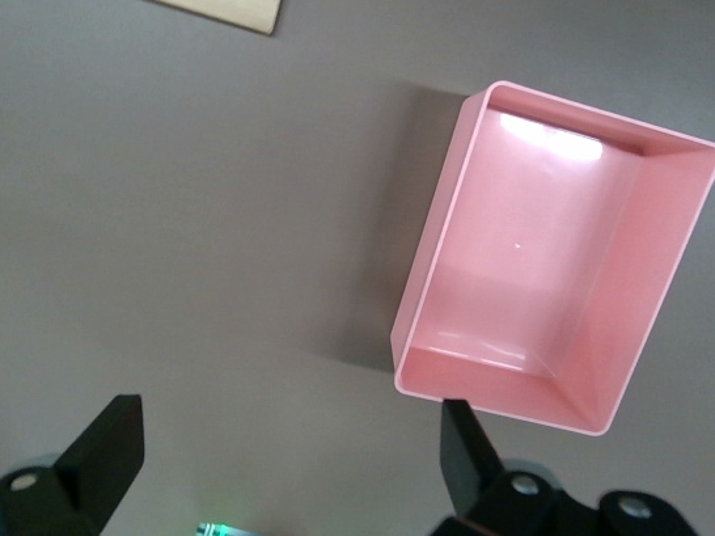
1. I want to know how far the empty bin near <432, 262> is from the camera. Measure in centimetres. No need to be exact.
50
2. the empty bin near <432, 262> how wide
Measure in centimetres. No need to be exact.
25
